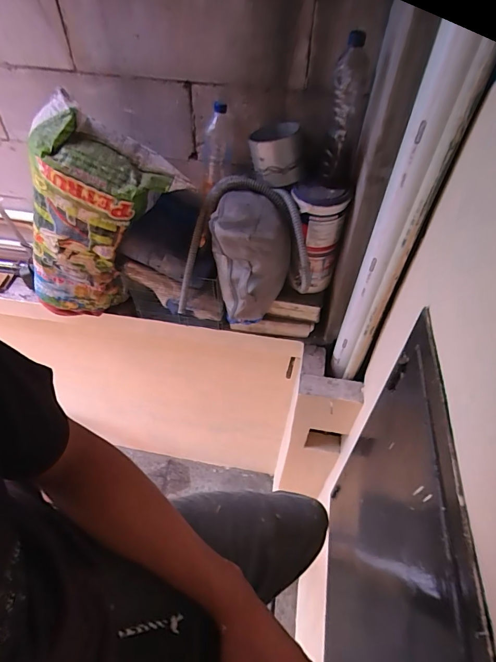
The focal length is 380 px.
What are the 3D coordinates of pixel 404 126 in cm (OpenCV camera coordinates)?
(31.4, -41.1, 76.1)

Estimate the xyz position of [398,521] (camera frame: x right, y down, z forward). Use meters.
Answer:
(0.890, 1.127, 2.244)

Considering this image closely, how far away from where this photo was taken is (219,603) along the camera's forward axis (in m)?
0.381

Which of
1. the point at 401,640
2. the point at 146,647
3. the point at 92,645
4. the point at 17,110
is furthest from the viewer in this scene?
the point at 17,110

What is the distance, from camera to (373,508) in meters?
2.343

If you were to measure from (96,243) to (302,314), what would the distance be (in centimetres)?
65.0

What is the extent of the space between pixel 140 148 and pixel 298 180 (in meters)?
0.421

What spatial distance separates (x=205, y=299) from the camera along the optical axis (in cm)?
125.7

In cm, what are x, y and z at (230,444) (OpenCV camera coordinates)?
(-10.0, 65.2, 218.1)

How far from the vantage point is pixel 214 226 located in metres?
0.919

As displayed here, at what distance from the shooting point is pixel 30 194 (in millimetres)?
1313

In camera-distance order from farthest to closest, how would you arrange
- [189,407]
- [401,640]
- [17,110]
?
1. [189,407]
2. [17,110]
3. [401,640]

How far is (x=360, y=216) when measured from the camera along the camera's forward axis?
3.182ft

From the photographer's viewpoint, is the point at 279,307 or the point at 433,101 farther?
the point at 279,307

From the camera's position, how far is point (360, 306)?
1.049 meters

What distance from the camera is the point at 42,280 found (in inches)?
46.64

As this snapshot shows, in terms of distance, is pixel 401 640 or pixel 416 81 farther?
pixel 401 640

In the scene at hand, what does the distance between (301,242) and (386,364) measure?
0.448 metres

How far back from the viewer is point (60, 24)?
931mm

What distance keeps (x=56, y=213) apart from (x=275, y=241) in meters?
0.547

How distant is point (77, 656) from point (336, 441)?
1.304 meters

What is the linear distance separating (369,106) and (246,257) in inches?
18.38

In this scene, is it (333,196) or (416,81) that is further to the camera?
(333,196)
